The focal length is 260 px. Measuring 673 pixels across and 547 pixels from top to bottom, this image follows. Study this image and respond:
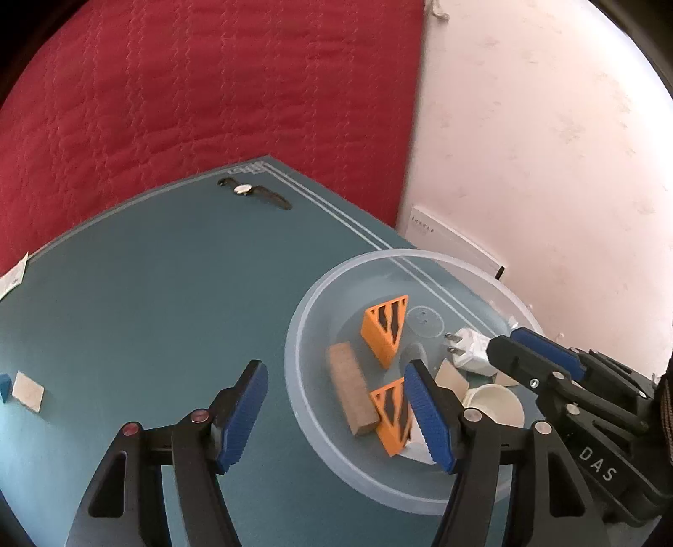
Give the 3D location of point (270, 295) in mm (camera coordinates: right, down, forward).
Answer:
(-64, 0, 238)

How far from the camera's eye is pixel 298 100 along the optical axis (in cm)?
47.7

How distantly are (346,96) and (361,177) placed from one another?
26.4 centimetres

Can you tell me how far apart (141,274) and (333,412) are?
10.49 inches

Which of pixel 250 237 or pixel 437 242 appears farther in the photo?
pixel 437 242

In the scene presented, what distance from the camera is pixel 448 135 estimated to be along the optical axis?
2.124ft

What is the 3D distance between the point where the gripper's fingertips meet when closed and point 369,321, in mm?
66

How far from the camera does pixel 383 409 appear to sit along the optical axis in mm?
140

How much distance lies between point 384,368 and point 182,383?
15.8cm

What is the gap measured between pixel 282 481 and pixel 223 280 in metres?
0.19

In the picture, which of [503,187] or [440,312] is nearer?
[440,312]

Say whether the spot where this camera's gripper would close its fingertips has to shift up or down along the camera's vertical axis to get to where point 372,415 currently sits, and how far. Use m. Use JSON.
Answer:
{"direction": "down", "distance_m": 0.035}

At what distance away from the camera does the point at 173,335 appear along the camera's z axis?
194mm

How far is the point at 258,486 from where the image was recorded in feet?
0.41

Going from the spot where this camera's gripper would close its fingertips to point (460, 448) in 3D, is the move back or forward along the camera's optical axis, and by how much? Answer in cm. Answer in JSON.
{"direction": "back", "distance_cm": 6.8}

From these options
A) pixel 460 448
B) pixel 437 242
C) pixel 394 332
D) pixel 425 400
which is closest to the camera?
pixel 460 448

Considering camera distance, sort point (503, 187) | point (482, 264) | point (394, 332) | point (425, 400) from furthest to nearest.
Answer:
point (482, 264), point (503, 187), point (394, 332), point (425, 400)

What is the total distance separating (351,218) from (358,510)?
0.33 m

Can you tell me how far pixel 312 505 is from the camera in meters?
0.12

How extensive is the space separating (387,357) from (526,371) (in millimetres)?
99

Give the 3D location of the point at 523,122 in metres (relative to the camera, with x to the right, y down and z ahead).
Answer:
(0.485, -0.455, 0.433)

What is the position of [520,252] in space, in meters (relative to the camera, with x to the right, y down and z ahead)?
(0.528, -0.125, 0.609)

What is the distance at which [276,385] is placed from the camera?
0.18 meters

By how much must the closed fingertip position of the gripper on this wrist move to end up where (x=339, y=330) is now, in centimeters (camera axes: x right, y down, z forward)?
(0.1, -0.7, 7.4)

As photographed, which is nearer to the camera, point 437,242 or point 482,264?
point 482,264

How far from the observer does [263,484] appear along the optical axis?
12.6 cm

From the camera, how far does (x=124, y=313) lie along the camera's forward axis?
20.2cm
